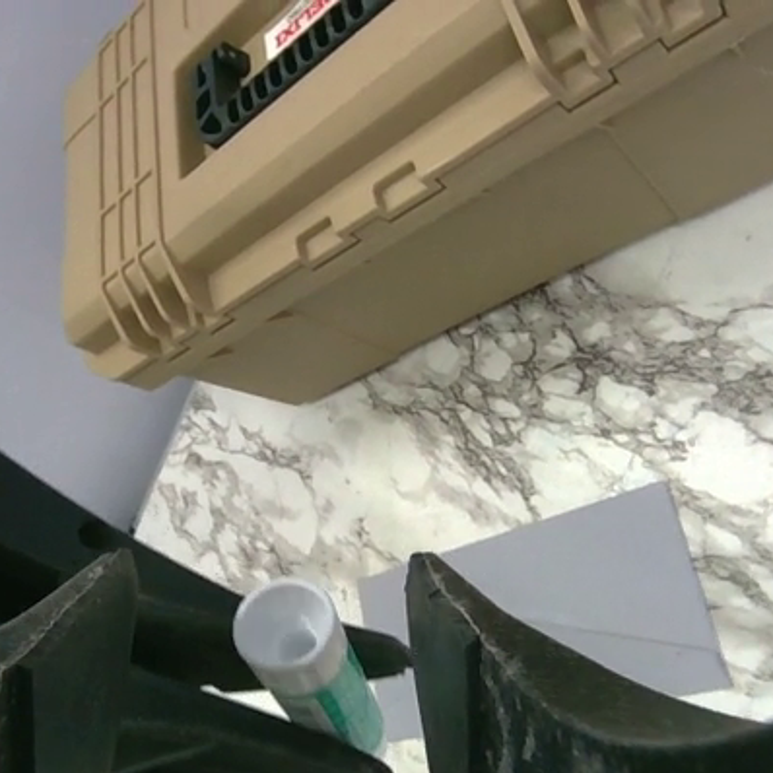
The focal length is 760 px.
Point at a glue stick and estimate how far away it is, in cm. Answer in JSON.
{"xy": [290, 639], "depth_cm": 14.3}
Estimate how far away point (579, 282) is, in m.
0.47
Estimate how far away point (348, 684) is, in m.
0.15
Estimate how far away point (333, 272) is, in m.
0.39
